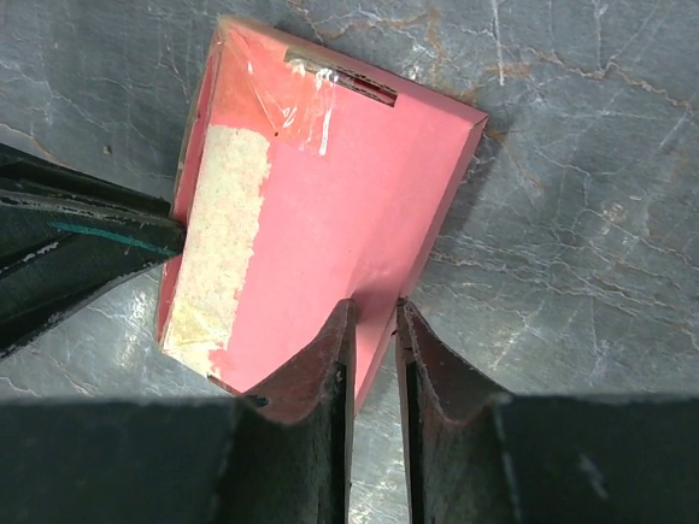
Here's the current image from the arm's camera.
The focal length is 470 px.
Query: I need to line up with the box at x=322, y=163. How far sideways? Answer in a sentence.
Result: To line the gripper up with the box at x=322, y=163, it needs to move 1.5 cm to the left.
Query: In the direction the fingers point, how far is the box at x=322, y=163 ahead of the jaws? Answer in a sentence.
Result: Looking down the gripper's axis, the fingertips are behind the box at x=322, y=163 by 2.8 cm.
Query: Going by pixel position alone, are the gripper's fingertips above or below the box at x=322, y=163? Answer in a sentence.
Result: The gripper's fingertips appear below the box at x=322, y=163 in the photo.
